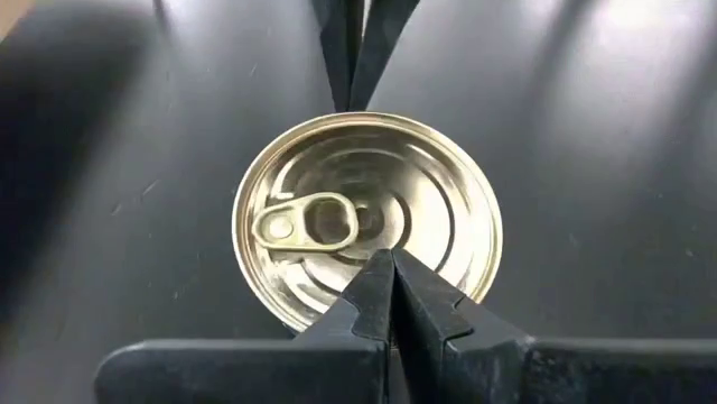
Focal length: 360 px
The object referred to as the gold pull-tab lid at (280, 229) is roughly three centimetres long.
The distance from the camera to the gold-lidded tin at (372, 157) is thirteen centimetres.
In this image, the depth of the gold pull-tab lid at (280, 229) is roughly eleven centimetres.
